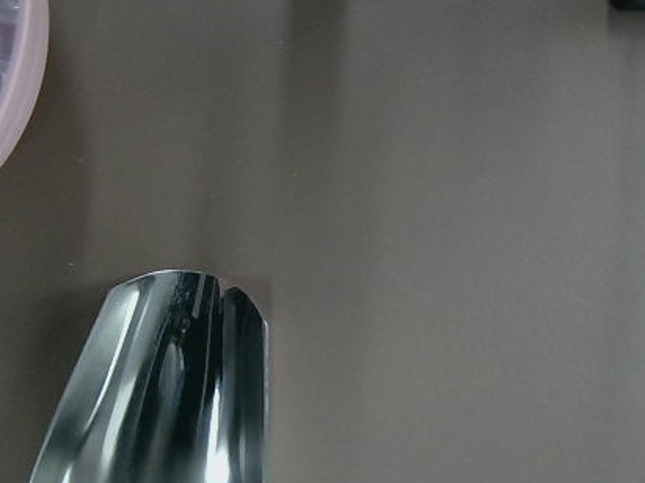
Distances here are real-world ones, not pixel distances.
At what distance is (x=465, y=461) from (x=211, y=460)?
0.117 m

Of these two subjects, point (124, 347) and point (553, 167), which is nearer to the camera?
point (124, 347)

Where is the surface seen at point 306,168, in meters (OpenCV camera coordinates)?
(-0.007, -0.033, 0.330)

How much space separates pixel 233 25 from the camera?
328mm

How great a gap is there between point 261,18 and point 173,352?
0.154m

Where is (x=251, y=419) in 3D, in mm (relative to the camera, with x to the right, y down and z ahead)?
(-31, 78, 314)

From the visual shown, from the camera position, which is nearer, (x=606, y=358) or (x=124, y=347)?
(x=124, y=347)

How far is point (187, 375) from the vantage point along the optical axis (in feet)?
1.020

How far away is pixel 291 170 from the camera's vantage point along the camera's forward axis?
0.330 meters

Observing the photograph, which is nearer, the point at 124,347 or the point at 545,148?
the point at 124,347

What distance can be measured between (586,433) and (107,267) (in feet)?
0.763

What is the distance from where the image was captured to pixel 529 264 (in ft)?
1.092

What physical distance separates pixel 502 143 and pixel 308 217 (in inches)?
3.66

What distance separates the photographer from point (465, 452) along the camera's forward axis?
0.334 m

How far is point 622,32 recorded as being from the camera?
13.05 inches

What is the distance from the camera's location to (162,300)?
1.031ft

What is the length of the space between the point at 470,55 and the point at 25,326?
0.776 ft

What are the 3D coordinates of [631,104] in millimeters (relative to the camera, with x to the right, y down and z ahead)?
(137, -61, 332)

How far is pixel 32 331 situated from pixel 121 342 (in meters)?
0.053

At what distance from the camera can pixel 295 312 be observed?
1.087ft

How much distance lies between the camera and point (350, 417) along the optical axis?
0.333 m
